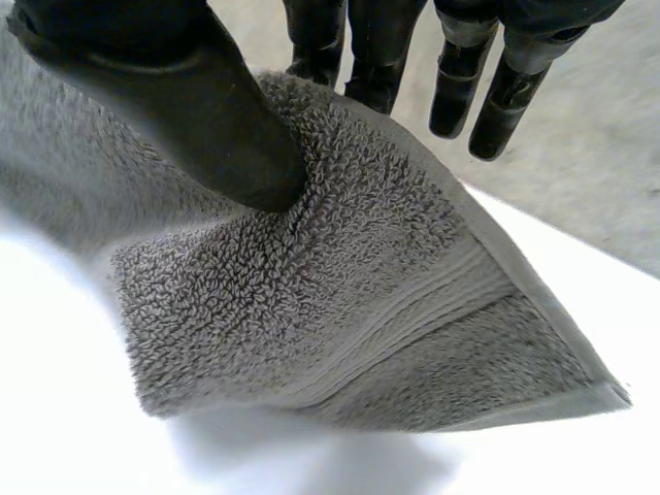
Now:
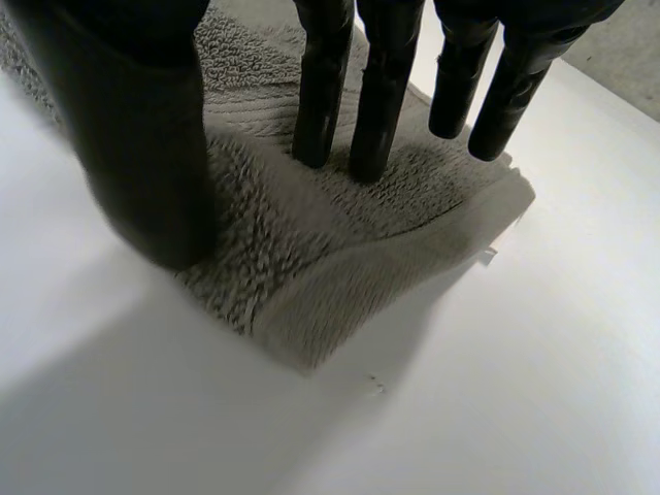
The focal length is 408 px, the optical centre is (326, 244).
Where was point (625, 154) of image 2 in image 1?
out of view
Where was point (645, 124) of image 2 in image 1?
out of view
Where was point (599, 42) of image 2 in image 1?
[612, 226]
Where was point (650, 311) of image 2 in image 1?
out of view
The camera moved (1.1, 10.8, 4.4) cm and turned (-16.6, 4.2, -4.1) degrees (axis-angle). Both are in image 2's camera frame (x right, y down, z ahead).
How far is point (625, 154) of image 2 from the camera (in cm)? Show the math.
In image 1: out of view, so can't triangulate
Estimated depth ~ 43.1 cm
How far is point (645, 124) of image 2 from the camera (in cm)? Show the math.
In image 1: out of view, so can't triangulate
Estimated depth ~ 53.1 cm
